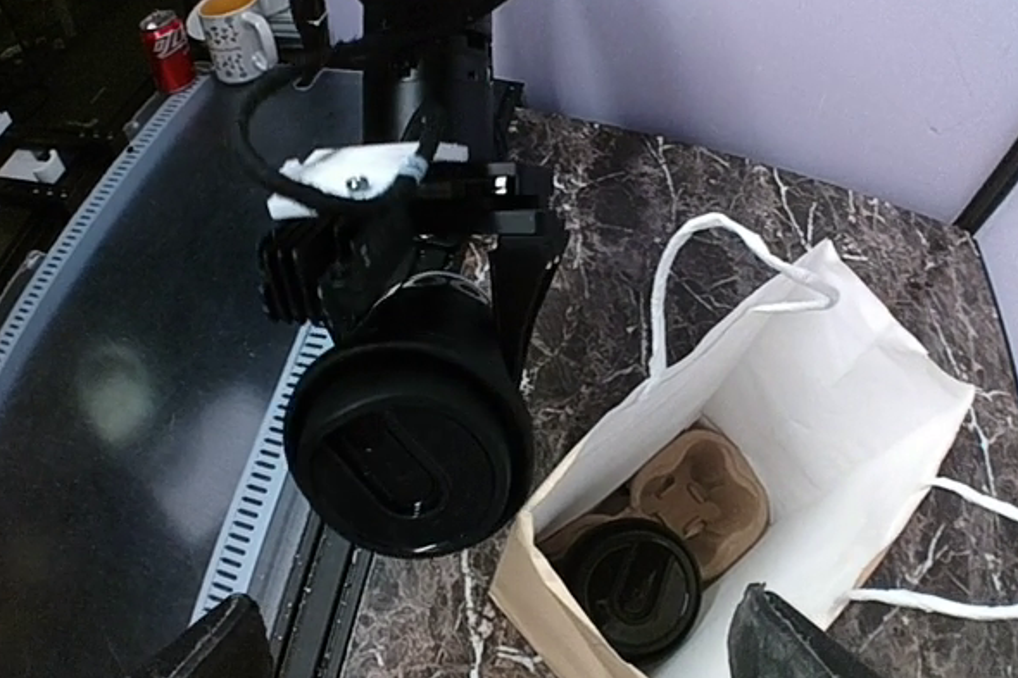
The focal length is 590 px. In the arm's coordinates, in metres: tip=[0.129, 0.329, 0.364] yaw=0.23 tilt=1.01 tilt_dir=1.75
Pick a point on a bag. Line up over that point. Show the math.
Bag: pixel (844, 418)
Spot straight below the gripper: (464, 661)
Offset right in the image ≈ 0.209 m
Offset up in the image ≈ 0.113 m
Image right, in the arm's axes = (cos(yaw), sin(yaw)) = (cos(0.23), sin(0.23)) = (0.974, 0.228)
Image up, in the arm's axes = (-sin(yaw), cos(yaw)) = (-0.228, 0.974)
Move = offset right * image right + offset up * image up = 0.209 * (0.974, 0.228) + 0.113 * (-0.228, 0.974) = (0.178, 0.158) m
Goal = tip + move = (0.129, 0.329) + (0.178, 0.158) = (0.307, 0.487) m
Distance to move = sqrt(0.178^2 + 0.158^2) = 0.238 m
Lined up before moving (within 0.02 m)? 0.238 >= 0.02, so no
